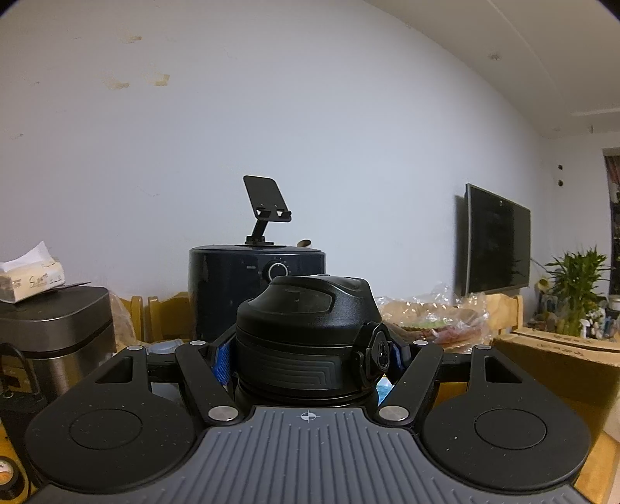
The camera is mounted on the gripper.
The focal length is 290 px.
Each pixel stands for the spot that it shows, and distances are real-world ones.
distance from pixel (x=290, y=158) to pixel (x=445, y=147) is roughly 34 inches
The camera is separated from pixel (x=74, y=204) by 25 inches.
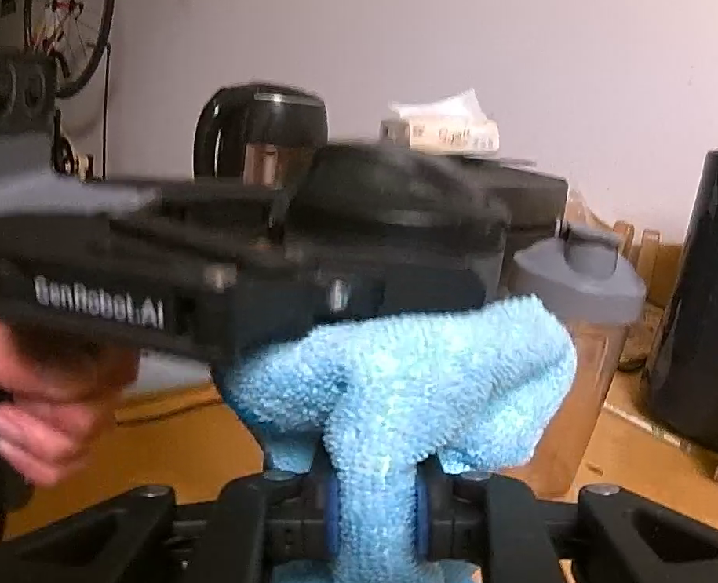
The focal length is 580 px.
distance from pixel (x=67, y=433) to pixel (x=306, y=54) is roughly 50 inches
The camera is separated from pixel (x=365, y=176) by 6 inches.
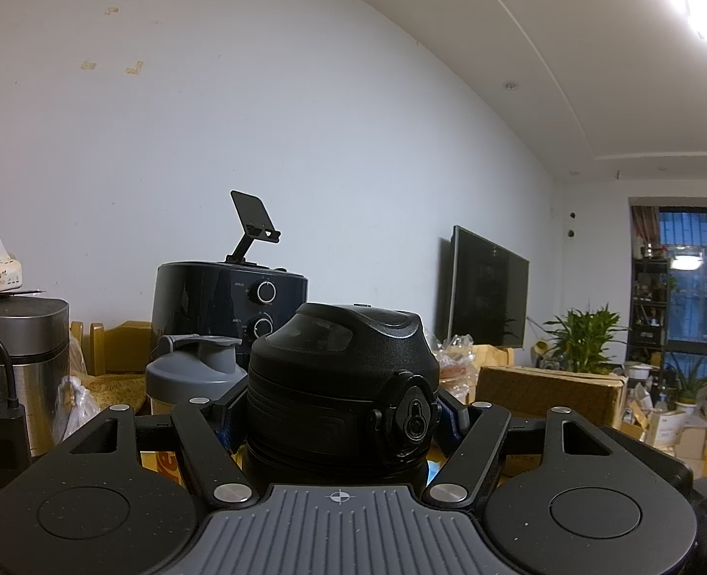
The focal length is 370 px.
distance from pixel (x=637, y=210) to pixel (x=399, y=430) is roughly 146 inches
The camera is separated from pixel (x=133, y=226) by 30 inches.
